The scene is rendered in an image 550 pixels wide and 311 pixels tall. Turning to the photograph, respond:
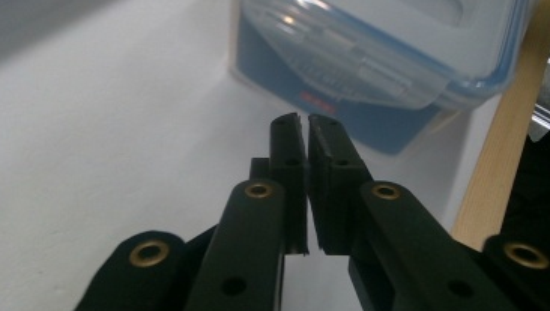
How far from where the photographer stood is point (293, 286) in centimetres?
13.4

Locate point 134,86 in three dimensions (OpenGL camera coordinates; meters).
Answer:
(-0.073, 0.036, -0.170)

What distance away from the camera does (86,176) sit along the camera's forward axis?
143 millimetres

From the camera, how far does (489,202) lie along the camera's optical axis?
17.1cm

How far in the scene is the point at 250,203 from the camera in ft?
0.24

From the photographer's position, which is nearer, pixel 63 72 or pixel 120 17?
pixel 63 72

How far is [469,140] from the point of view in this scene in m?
0.19

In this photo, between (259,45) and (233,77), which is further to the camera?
(233,77)

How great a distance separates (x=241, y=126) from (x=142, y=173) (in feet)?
0.17

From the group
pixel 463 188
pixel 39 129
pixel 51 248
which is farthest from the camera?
pixel 463 188

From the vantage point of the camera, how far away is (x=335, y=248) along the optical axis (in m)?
0.09

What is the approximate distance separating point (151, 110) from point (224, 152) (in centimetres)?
4.4

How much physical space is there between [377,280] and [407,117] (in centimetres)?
9.7

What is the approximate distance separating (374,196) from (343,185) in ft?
0.04

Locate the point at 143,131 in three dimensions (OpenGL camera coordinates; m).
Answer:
(-0.063, 0.012, -0.158)

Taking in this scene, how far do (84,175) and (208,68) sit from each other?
8.4 centimetres

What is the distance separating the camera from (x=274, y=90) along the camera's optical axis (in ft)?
0.59

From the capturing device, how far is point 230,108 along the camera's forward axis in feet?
0.57

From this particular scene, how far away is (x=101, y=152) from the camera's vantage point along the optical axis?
15.0 centimetres

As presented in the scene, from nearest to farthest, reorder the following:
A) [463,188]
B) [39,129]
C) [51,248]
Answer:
[51,248] → [39,129] → [463,188]

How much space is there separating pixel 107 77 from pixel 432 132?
0.18 meters

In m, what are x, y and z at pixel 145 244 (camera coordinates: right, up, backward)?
(-0.026, -0.017, -0.065)
